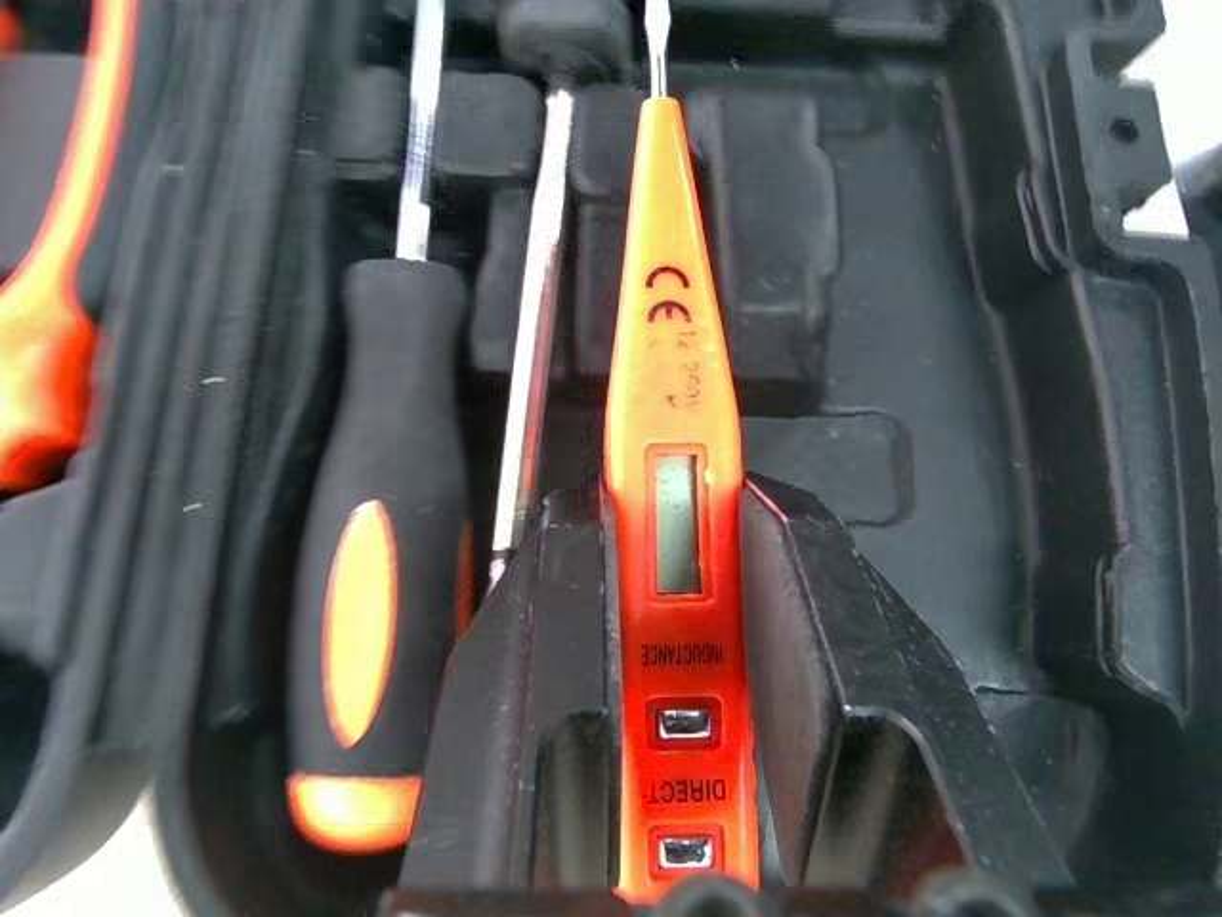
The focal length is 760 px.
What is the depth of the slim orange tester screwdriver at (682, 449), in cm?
9.1
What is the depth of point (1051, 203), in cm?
11.9
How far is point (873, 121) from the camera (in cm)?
14.2
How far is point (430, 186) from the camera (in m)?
0.121
